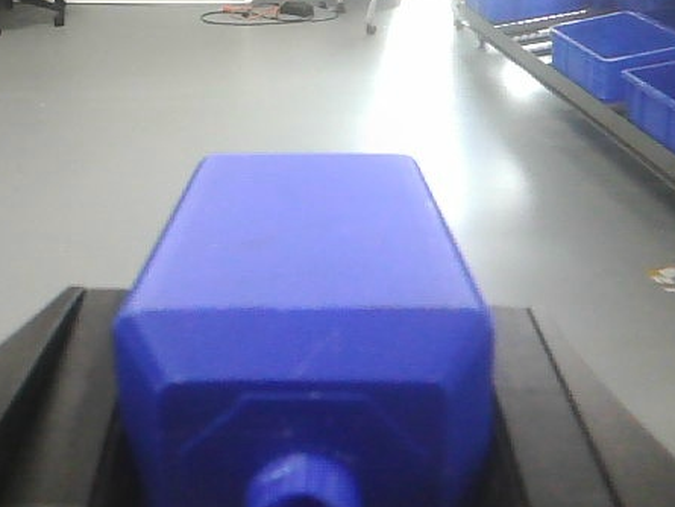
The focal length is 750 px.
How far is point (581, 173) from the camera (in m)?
2.453
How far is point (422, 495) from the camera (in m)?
0.080
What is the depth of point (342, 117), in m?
2.872
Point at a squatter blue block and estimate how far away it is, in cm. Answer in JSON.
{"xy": [304, 322], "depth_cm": 8.1}
